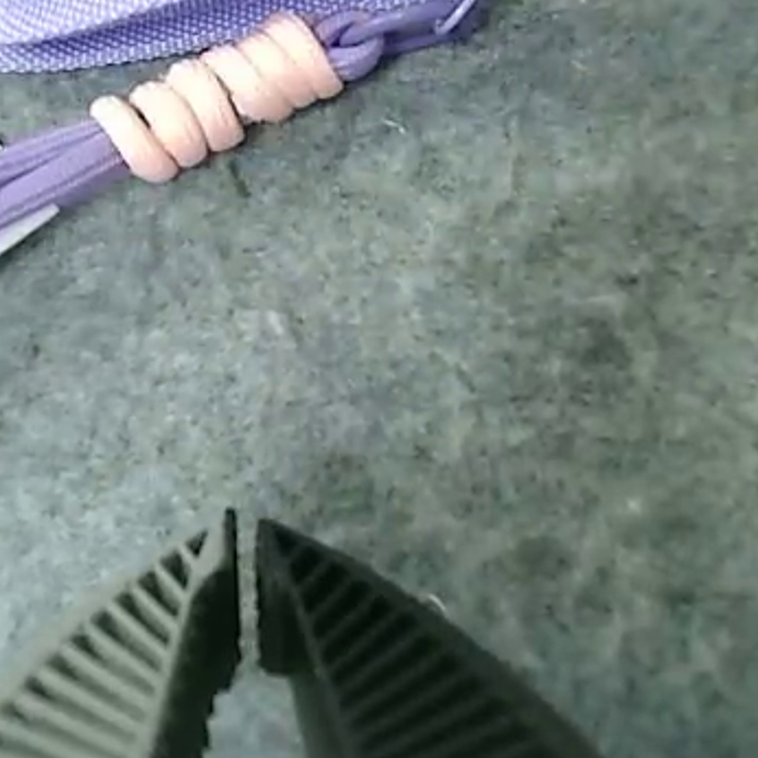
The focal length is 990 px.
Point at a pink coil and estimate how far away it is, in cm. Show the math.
Location: (224, 88)
Endpoints: (116, 147), (323, 47)
Size in pixels = √((323 - 116)² + (147 - 47)²) = 230 px
Physical size ≈ 3.8 cm
Distance = focal length × physical size / size in pixels = 990 × 3.8 / 230 = 16.4 cm
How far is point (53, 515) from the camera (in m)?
0.158
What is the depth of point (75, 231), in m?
0.170
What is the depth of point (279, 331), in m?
0.161
